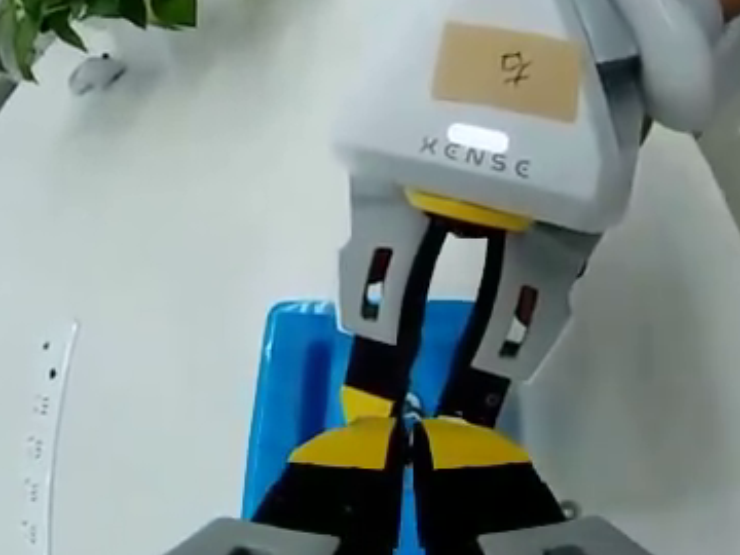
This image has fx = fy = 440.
### Quick one: depth of pixel (101,486) in millimeters? Use a full sentence.
Looking through the camera, pixel (101,486) is about 260 mm away.

### Would you say the tan label at (510,70) or pixel (738,181) is farther from the camera? Use a full sentence.
Given the tan label at (510,70) and pixel (738,181), the farther one from the lens is pixel (738,181).

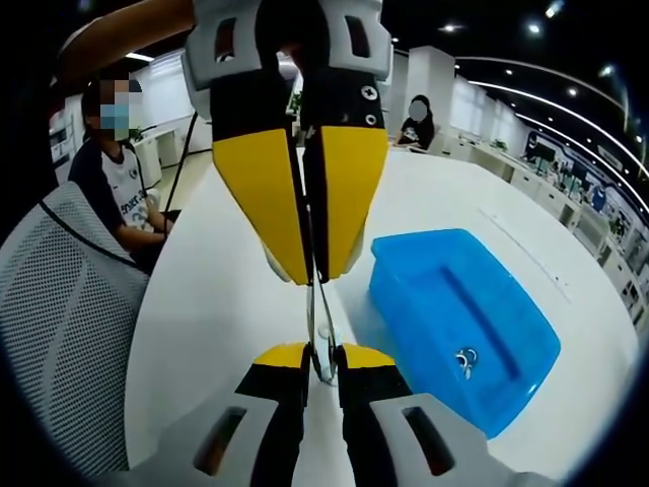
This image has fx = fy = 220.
### Quick one: depth of pixel (171,324) in millimeters? Use a full sentence.
Looking through the camera, pixel (171,324) is about 143 mm away.

### Would you say pixel (404,388) or pixel (454,307) is farther from the camera? Use a full sentence.
Given pixel (404,388) and pixel (454,307), the farther one from the lens is pixel (454,307).

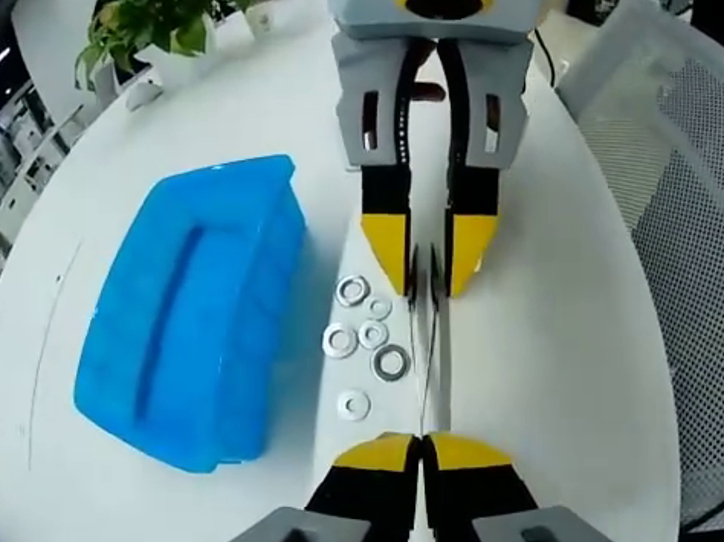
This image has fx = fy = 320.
### Quick one: depth of the tweezers at (434,287) in millimeters? Use a full sentence.
Looking through the camera, the tweezers at (434,287) is about 174 mm away.

### Would you say pixel (604,138) or pixel (177,156) is farther from the camera? Use a full sentence.
Given pixel (604,138) and pixel (177,156), the farther one from the lens is pixel (177,156).

